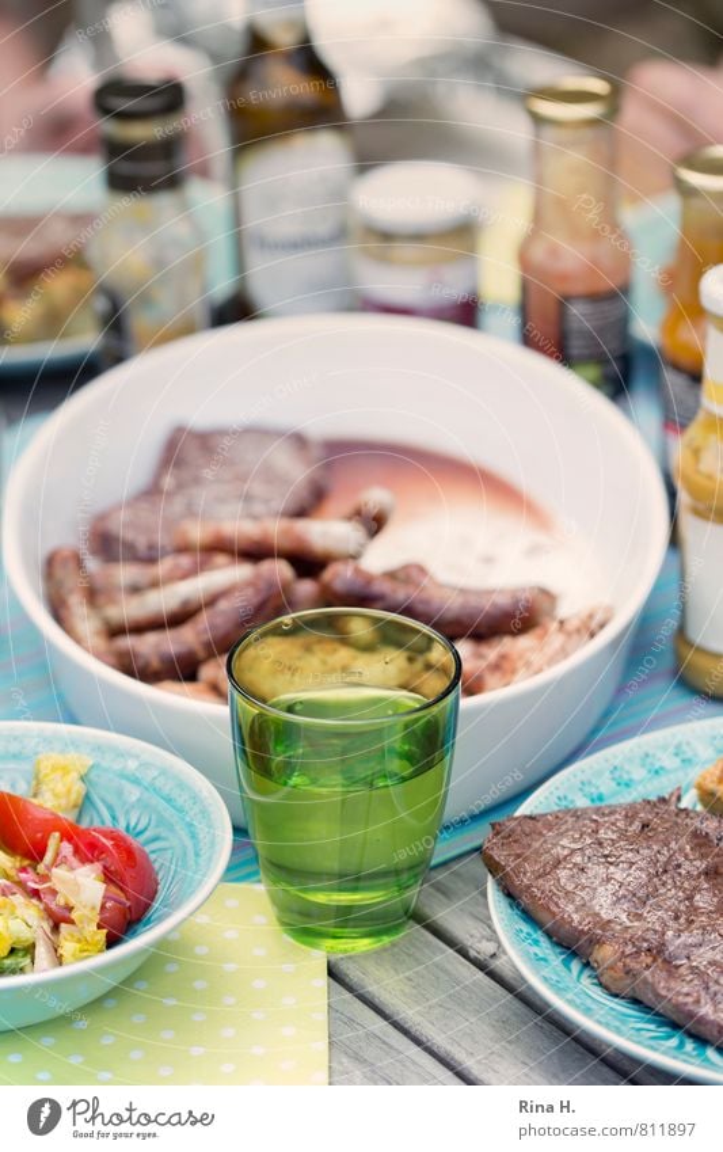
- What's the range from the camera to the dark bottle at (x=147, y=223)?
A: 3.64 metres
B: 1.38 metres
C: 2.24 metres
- B
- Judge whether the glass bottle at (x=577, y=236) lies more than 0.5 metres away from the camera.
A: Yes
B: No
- A
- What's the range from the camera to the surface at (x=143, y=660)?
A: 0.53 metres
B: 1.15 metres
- B
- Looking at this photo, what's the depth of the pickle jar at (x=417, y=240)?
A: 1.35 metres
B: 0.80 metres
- A
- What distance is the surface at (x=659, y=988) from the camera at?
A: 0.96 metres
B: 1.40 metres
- A
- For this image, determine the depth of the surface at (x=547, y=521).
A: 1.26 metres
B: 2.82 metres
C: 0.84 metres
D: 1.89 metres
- A
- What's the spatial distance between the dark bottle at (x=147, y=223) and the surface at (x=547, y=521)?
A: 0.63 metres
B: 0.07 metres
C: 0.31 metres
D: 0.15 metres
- C
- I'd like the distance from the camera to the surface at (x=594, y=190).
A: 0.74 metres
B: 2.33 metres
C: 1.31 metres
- C
